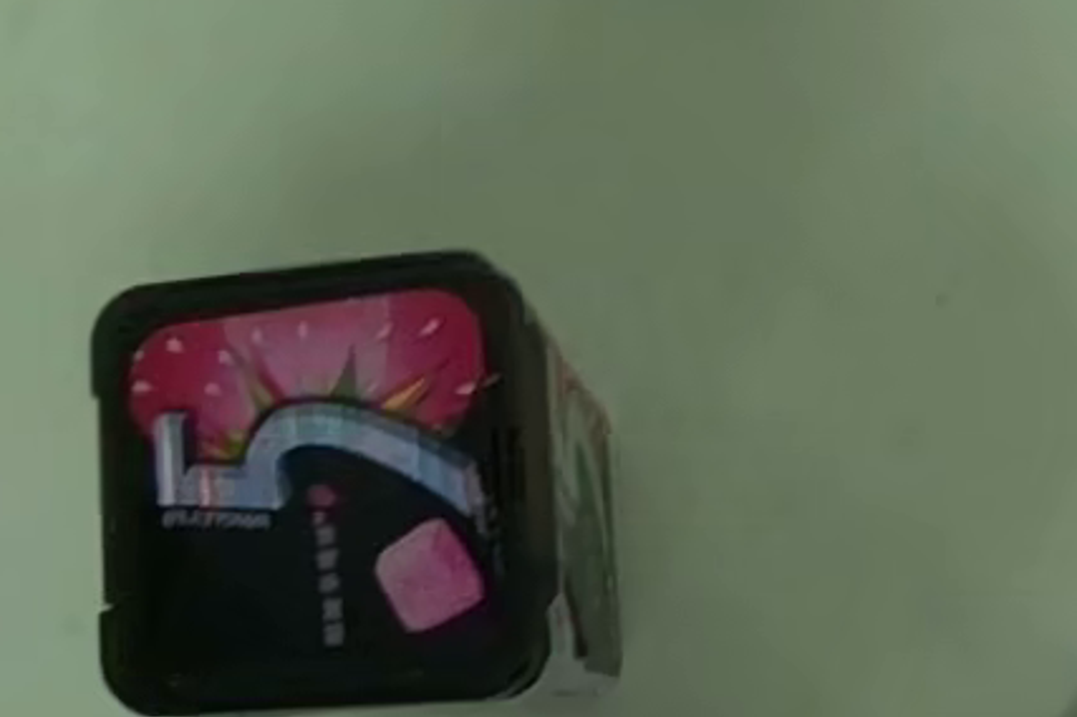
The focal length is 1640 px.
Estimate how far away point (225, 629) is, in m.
0.152
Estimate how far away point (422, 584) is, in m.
0.148
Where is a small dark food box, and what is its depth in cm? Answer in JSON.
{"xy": [356, 430], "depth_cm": 15.1}
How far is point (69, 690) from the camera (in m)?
0.239
